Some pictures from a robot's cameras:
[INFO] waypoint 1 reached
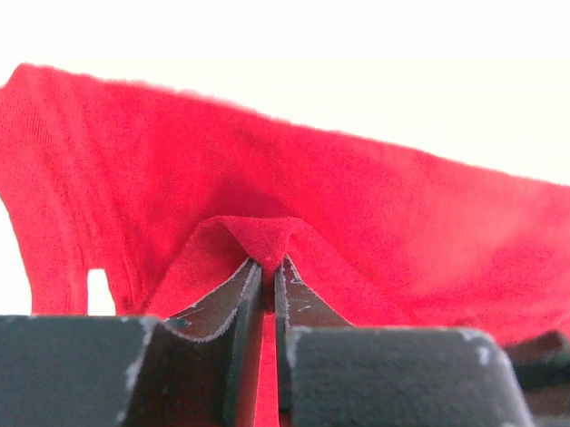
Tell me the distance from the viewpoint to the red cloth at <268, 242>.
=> approximately 153 mm
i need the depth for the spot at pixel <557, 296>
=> approximately 328 mm
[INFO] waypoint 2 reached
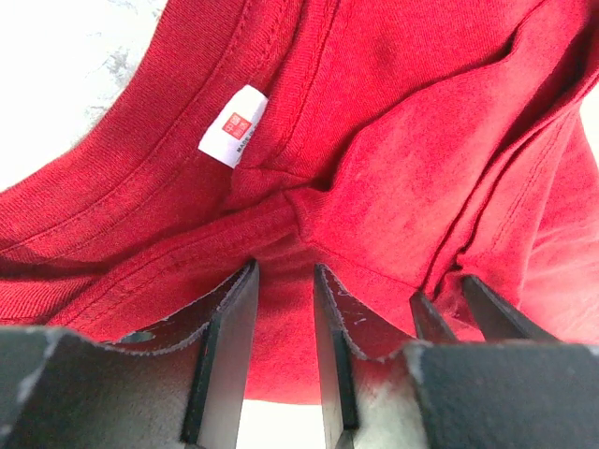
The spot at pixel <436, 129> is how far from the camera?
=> approximately 140 mm
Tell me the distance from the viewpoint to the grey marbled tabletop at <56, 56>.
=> approximately 88 mm
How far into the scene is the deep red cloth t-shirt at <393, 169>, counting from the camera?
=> approximately 144 mm
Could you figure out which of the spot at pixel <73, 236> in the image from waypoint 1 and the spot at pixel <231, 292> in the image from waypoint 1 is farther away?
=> the spot at pixel <73, 236> in the image from waypoint 1
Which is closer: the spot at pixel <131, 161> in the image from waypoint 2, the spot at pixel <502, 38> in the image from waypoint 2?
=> the spot at pixel <131, 161> in the image from waypoint 2
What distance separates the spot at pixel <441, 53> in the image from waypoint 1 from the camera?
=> approximately 214 mm
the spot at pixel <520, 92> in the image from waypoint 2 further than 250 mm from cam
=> nope
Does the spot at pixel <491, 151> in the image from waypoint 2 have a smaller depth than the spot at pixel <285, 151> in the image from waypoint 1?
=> yep
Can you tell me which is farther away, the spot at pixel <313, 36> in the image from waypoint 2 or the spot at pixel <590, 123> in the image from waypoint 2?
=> the spot at pixel <590, 123> in the image from waypoint 2
